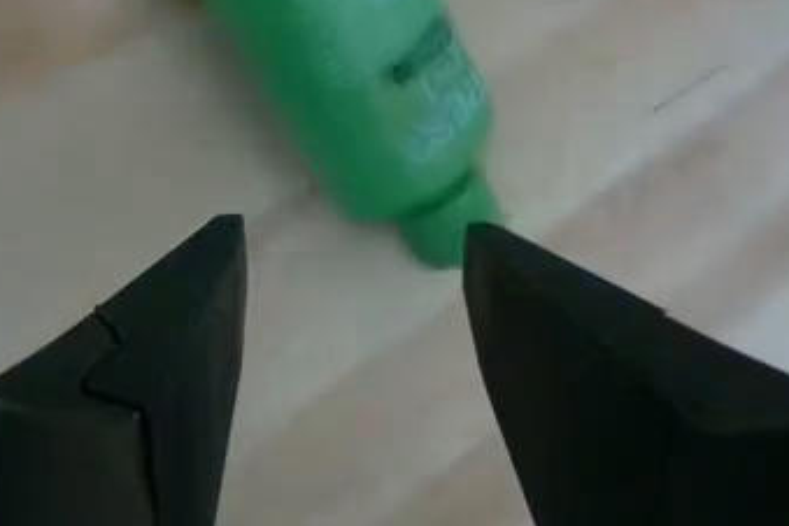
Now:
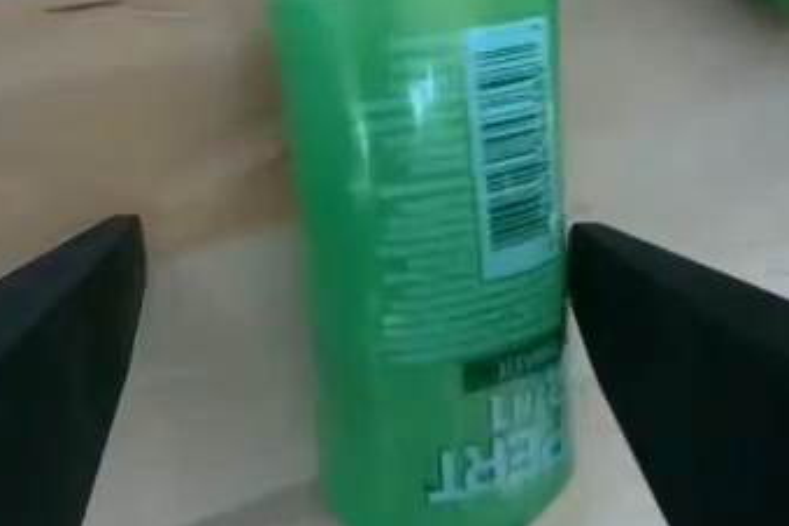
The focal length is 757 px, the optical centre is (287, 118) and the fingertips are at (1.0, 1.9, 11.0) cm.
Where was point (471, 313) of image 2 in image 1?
[379, 31]
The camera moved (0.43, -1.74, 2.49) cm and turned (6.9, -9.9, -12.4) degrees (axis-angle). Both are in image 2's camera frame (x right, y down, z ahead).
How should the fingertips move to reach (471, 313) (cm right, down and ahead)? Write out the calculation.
Match in image 1: (379, 31)
Lens distortion: small
With the camera's turn undone = (379, 31) rotated by (-6.9, 9.9, 12.4) degrees = (522, 157)
Disparity in y = 157 − 313 = -156 px
Pixels from centre = 157 − 118 = 39 px
Depth = (focal length × move down − pixels from centre × move ahead) ÷ disparity = (757 × (-1.74) − 39 × 2.49) ÷ (-156) = (-1317.18 − 97.11) ÷ (-156) = -1414.29 ÷ (-156) = 9.1 cm
Right of the camera = (x − centre x) × depth ÷ focal length = (471 − 287) × 9.1 ÷ 757 = 2.2 cm
Down from the camera = (y − centre y) × depth ÷ focal length = (313 − 118) × 9.1 ÷ 757 = 2.3 cm
Offset = (right, down, depth) − fingertips = (2.2, 2.3, 9.1) − (1.0, 1.9, 11.0) = (1.2, 0.4, -1.9) cm
Between the fingers? yes
